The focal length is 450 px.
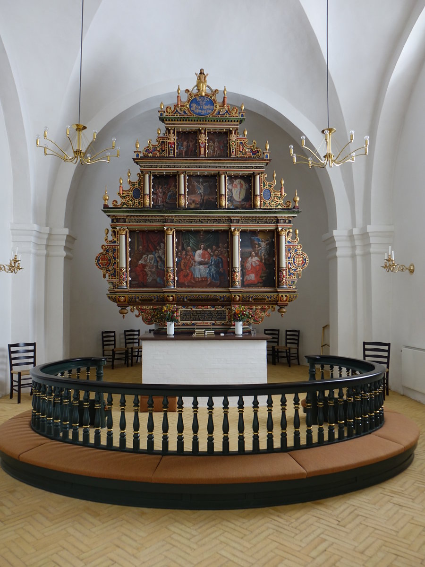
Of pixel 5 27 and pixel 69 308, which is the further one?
pixel 69 308

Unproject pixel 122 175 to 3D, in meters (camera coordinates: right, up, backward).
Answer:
(-2.75, 3.31, -13.72)

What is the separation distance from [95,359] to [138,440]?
2.22 metres

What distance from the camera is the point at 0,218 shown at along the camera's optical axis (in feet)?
30.7

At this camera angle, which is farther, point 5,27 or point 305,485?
point 5,27

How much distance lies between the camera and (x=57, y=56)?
920 cm

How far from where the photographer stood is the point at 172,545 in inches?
132

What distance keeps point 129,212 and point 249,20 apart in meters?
4.89

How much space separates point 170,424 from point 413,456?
10.6 ft

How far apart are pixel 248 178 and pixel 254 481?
23.8 ft

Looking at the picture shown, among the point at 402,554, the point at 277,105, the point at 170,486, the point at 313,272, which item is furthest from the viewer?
the point at 313,272

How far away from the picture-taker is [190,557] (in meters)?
3.18

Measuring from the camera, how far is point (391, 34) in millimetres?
8758

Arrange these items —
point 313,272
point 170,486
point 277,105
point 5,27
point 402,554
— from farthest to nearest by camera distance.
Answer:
1. point 313,272
2. point 277,105
3. point 5,27
4. point 170,486
5. point 402,554

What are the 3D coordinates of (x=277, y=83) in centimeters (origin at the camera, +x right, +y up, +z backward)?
(153, 471, -1058)

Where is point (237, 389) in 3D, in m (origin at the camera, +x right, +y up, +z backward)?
(0.24, -1.01, -4.26)

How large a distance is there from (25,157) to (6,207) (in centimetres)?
116

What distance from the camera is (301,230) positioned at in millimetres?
13648

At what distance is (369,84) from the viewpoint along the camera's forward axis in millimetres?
9539

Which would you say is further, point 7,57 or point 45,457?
point 7,57

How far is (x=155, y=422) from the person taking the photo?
6824 mm

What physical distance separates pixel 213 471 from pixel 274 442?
2.14 m

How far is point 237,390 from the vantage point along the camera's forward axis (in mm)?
4262
